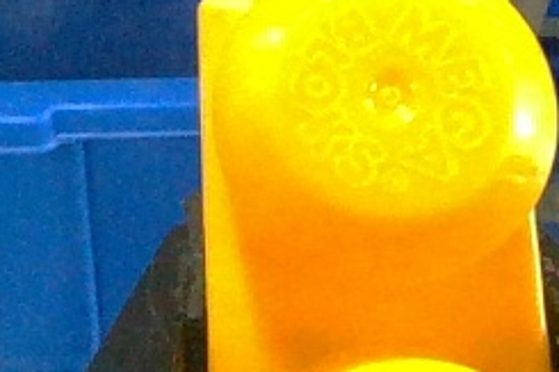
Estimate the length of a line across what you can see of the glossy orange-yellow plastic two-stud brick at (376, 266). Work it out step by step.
Real size: about 2.8 cm
Opposite edges: (209, 270), (538, 264)
Size in the image = sqrt((538 - 209)^2 + (270 - 264)^2) = 329 px
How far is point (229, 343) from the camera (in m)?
0.075
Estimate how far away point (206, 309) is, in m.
0.079
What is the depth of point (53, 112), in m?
0.322
